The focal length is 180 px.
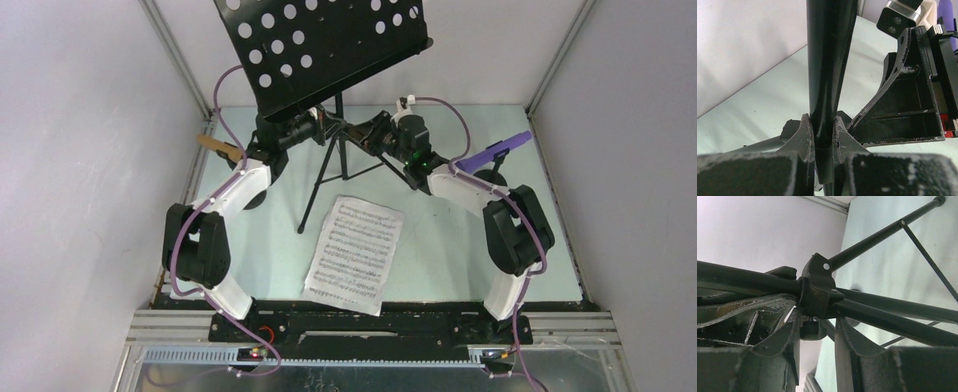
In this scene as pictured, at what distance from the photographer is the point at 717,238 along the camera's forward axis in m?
0.564

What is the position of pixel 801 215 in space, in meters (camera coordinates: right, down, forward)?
(-0.100, -0.297, 0.660)

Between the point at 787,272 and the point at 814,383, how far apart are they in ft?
2.219

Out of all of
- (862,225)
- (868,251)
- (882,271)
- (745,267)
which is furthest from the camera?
(745,267)

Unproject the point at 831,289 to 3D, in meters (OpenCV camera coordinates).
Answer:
(0.003, -0.004, 0.149)

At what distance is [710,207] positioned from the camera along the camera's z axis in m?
0.543

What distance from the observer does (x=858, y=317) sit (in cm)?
14.5

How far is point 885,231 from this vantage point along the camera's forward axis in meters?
0.232

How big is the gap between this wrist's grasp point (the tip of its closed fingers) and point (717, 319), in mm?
91

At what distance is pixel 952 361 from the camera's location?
3.4 centimetres

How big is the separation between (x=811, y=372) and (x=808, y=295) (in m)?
0.728

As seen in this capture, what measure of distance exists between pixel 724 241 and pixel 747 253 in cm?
8.0

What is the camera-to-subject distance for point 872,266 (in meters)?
0.482

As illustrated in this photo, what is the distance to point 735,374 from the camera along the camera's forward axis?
0.031m

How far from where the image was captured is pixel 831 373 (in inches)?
23.38

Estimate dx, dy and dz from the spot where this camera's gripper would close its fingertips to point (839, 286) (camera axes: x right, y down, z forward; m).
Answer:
(0.051, -0.044, 0.485)

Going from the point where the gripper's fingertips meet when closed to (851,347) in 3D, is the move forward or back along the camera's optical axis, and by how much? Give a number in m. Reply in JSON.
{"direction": "back", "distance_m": 0.073}

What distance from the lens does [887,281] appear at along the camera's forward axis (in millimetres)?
422

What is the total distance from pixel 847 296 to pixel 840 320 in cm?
6.5

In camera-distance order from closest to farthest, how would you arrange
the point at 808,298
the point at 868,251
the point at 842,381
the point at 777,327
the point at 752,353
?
the point at 752,353 → the point at 842,381 → the point at 808,298 → the point at 777,327 → the point at 868,251

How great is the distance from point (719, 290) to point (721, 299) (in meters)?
0.027

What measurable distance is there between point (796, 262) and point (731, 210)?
276 millimetres

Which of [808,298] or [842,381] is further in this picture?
[808,298]

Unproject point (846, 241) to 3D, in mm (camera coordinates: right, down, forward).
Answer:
(68, -188, 639)

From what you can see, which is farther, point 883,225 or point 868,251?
point 868,251

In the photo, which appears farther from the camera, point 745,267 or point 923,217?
point 745,267

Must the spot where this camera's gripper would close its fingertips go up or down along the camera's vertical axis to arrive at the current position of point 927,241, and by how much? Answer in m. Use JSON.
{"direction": "up", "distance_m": 0.116}
